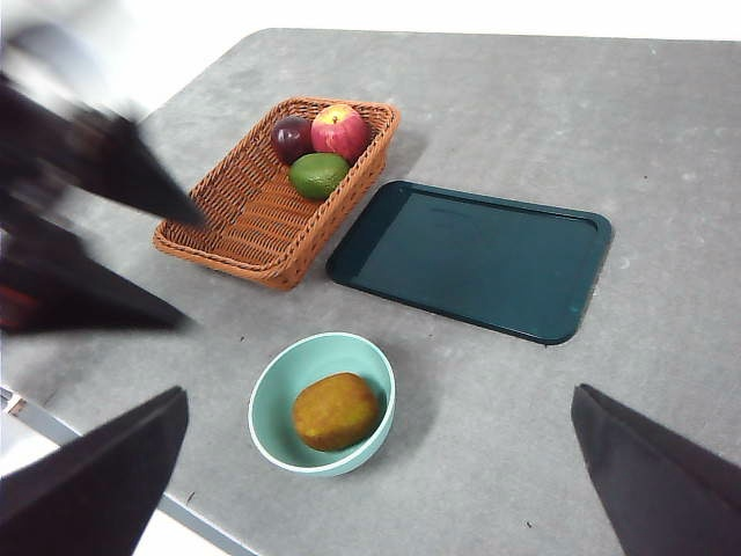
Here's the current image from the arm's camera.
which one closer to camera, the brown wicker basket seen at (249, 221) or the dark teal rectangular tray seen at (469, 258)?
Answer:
the dark teal rectangular tray
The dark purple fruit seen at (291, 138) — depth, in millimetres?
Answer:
646 millimetres
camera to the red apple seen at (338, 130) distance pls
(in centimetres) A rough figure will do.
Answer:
62 centimetres
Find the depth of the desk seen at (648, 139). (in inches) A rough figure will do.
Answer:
23 inches
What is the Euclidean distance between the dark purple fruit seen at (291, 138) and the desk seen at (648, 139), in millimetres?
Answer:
418 millimetres
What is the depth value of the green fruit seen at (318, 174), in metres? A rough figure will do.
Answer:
0.60 metres
